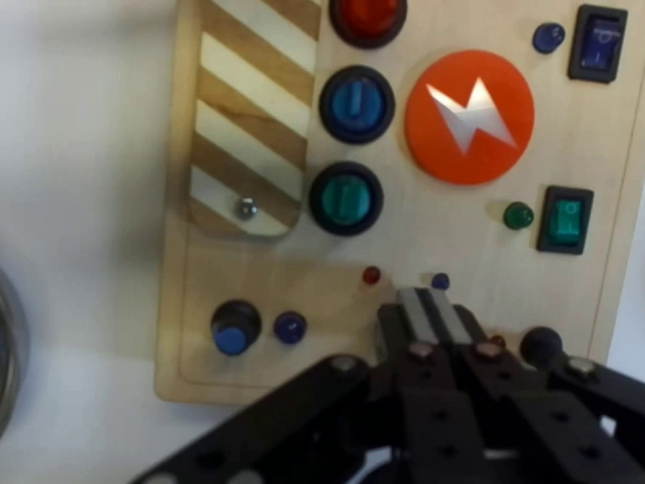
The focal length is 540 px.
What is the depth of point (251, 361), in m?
0.17
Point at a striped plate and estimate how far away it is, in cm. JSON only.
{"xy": [249, 111], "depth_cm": 15.5}
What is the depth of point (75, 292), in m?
0.19
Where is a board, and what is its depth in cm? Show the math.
Location: (431, 233)
Edges: (168, 202), (637, 202)
Apparent span = 637 − 168 = 469 px
True span ≈ 14.8 cm
Distance from the camera = focal length × true span / apparent span = 540 × 14.8 / 469 = 17.0 cm
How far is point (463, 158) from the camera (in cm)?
16.5
